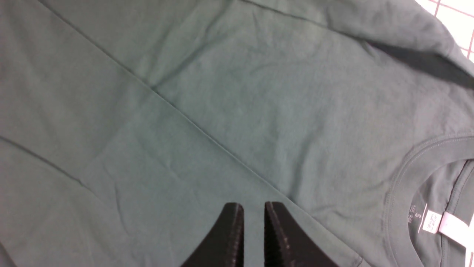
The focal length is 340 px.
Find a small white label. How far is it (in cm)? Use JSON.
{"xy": [430, 221], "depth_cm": 34.0}
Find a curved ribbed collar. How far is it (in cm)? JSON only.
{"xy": [399, 182], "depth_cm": 34.2}
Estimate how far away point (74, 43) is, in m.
0.307
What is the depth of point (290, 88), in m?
0.337
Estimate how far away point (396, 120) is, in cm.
35.3
